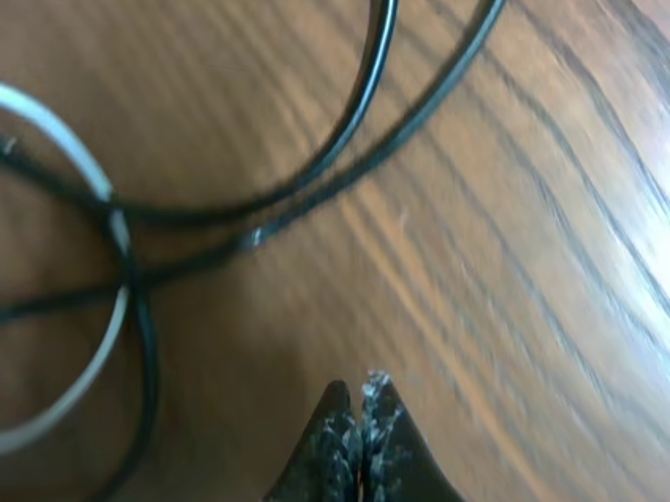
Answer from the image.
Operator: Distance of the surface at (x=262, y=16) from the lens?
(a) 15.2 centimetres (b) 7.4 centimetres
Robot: (a)
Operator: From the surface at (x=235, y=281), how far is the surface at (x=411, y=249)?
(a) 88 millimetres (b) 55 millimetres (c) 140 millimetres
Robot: (b)
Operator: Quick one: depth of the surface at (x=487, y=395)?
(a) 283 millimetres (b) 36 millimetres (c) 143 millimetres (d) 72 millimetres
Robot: (c)
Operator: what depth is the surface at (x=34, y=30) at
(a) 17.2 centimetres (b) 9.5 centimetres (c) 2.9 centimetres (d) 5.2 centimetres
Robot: (a)
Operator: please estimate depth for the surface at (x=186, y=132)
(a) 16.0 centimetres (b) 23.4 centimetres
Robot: (a)
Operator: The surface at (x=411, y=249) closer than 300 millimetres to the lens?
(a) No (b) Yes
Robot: (b)
